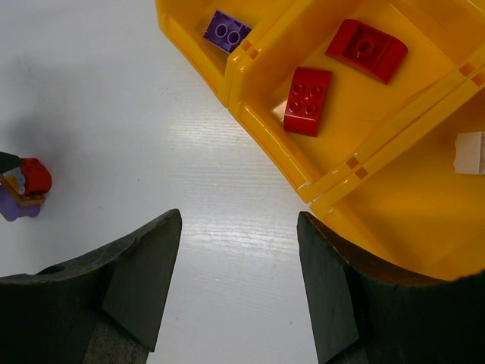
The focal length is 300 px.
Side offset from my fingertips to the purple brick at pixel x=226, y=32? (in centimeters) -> Around 1.8 cm left.
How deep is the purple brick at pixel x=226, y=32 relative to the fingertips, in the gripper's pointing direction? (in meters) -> That'd be 0.214 m.
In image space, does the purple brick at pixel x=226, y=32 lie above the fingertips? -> Yes.
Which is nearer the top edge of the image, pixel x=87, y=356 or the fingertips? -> The fingertips are nearer the top of the image than pixel x=87, y=356.
